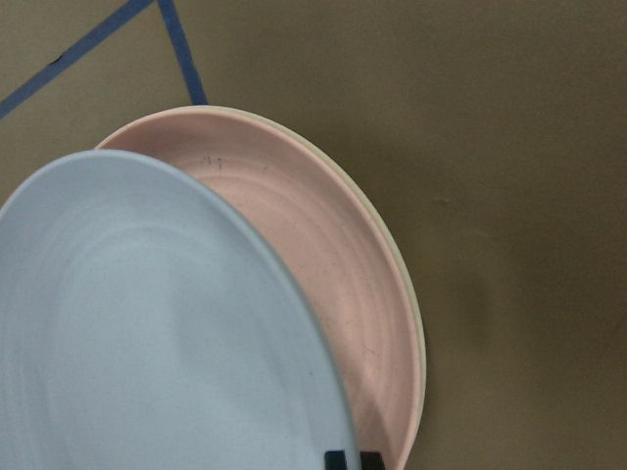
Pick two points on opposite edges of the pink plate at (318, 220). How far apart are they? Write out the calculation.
True size ≈ 16.9 cm
Edges: (178, 108), (423, 392)
Size in the image = √((423 - 178)² + (392 - 108)²) = 375 px
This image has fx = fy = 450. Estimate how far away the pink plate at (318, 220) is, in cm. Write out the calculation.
Distance from the camera = focal length × true size / size in the image = 450 × 16.9 / 375 = 20.3 cm
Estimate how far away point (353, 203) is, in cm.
18.9
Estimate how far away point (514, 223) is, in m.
0.192
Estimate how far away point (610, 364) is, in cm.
18.4
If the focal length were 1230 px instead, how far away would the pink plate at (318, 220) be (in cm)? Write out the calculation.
Distance from the camera = focal length × true size / size in the image = 1230 × 16.9 / 375 = 55.4 cm
